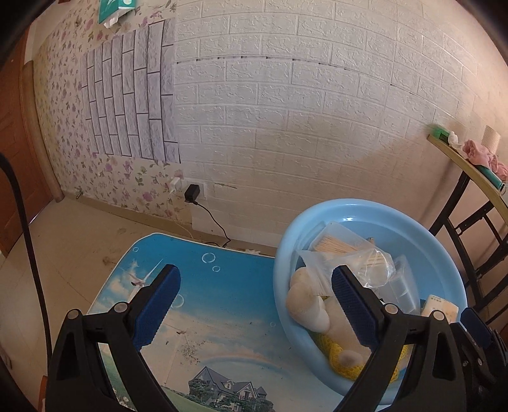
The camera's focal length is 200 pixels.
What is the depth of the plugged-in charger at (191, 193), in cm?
81.0
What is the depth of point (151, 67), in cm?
47.8
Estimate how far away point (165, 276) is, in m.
0.091
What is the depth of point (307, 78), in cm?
44.3
